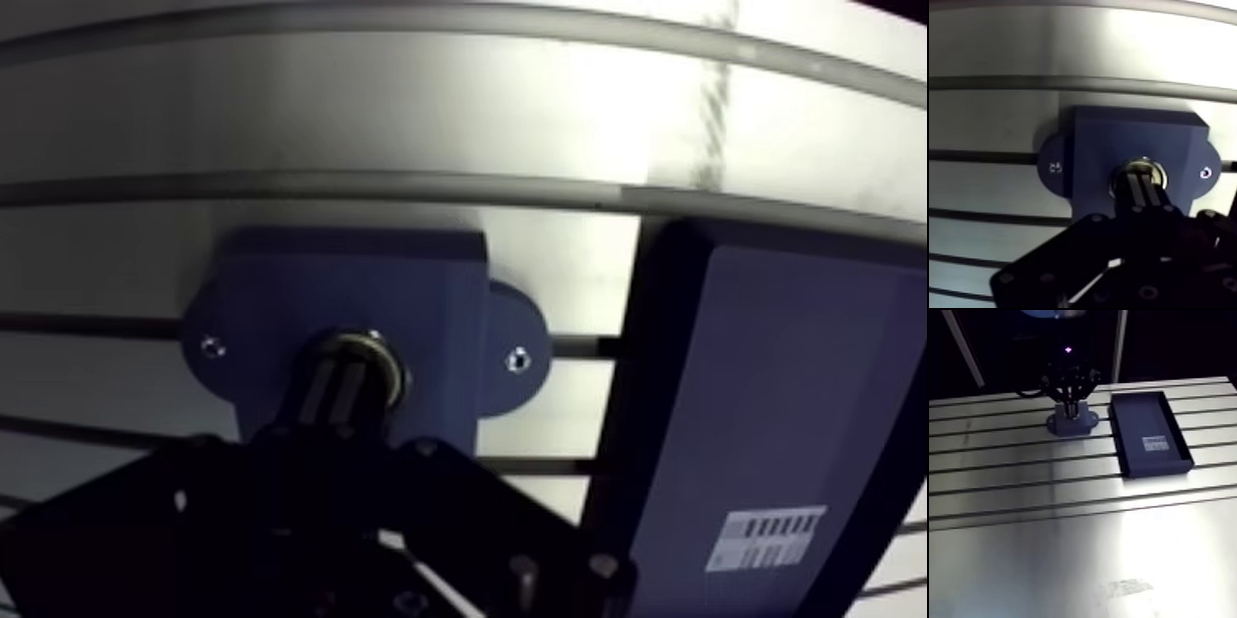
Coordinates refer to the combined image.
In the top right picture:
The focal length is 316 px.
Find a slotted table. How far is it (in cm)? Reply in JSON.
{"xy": [941, 115], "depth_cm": 18.6}
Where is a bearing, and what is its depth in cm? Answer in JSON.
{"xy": [1162, 175], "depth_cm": 17.6}
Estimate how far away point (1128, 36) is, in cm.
16.5
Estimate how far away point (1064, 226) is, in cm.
22.6
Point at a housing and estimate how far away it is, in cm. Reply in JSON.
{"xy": [1138, 131], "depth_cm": 16.5}
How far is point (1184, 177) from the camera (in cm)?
17.7
